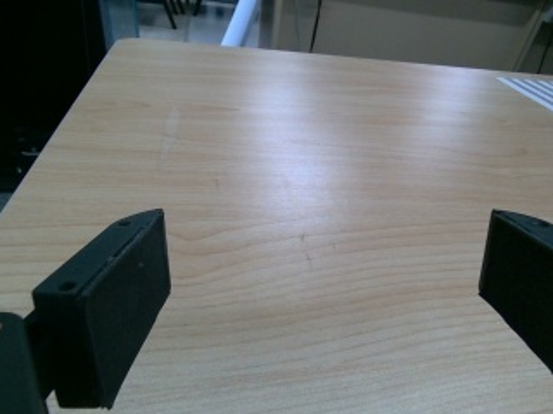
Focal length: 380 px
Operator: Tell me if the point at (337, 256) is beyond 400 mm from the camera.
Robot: nope
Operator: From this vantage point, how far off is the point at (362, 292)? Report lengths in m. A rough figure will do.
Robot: It's about 0.17 m away.
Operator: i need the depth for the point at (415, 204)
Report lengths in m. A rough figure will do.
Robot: 0.24 m or so.
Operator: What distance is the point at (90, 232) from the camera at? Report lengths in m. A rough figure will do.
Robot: Close to 0.19 m.
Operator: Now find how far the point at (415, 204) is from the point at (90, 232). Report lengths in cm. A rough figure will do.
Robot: Looks like 19 cm.
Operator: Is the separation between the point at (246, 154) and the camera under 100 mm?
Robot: nope
